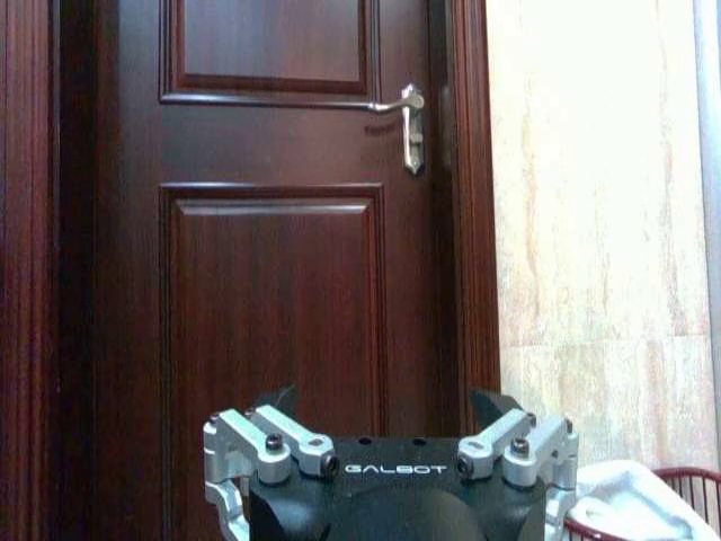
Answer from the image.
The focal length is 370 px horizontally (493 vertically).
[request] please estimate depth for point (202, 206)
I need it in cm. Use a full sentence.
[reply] In this image, the depth of point (202, 206) is roughly 73.3 cm.
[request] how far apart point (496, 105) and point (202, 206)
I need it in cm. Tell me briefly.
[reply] Point (496, 105) and point (202, 206) are 60.8 cm apart.
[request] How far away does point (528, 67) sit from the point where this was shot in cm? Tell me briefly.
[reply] The camera sees point (528, 67) at a depth of 74.5 cm.
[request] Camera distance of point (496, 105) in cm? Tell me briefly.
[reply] From the lens, point (496, 105) is about 73.0 cm away.
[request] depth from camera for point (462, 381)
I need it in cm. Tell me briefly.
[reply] The z-distance from the camera to point (462, 381) is 68.9 cm.
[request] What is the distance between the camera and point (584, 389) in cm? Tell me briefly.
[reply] The picture puts point (584, 389) at a depth of 72.0 cm.
